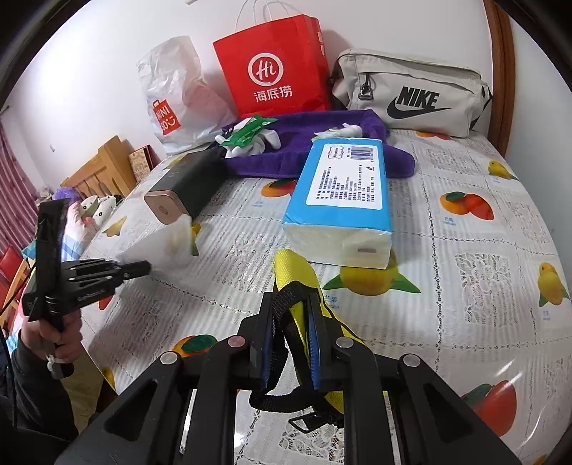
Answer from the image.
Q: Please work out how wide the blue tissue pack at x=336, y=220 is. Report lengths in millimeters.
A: approximately 85 millimeters
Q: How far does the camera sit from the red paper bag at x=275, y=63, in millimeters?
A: approximately 360 millimeters
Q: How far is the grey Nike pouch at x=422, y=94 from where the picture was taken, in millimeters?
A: approximately 305 millimeters
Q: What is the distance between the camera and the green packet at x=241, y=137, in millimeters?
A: approximately 344 millimeters
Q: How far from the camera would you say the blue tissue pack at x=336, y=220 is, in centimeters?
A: approximately 16.6 centimeters
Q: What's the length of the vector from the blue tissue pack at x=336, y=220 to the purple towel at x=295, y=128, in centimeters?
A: approximately 37.3 centimeters
